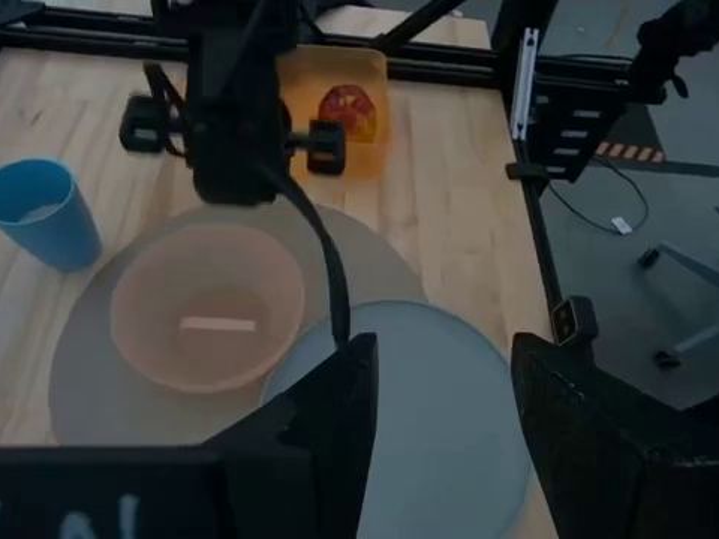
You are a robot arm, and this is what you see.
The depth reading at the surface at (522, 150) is 694 mm.
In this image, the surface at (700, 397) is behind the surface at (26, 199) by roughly 851 mm.
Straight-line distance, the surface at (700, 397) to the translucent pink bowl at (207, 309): 1498 mm.
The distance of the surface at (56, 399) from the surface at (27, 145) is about 343 mm.
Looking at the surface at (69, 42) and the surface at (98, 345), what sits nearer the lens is the surface at (98, 345).
